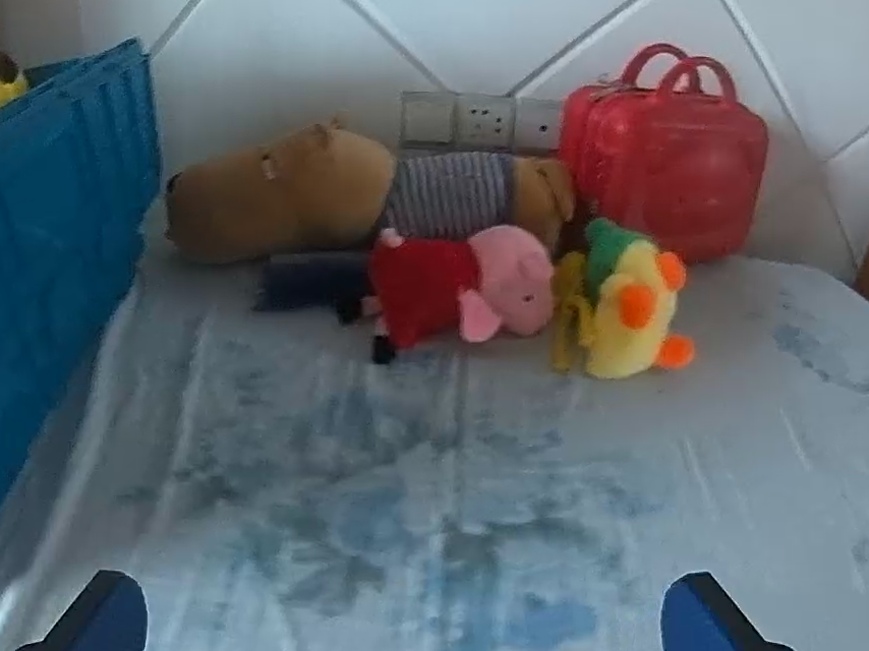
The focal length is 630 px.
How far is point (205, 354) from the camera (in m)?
0.64
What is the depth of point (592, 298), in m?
0.65
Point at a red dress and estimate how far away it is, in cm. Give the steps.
Position in the image: (420, 280)
Edge pixels: (379, 299), (477, 265)
Apparent span = sqrt((477 - 379)**2 + (299 - 265)**2) = 104 px
Physical span ~ 10.5 cm
Depth = focal length * physical span / apparent span = 630 * 10.5 / 104 = 63.6 cm
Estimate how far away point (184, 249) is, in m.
0.75
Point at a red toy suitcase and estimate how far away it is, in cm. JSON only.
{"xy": [670, 160], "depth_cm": 66.5}
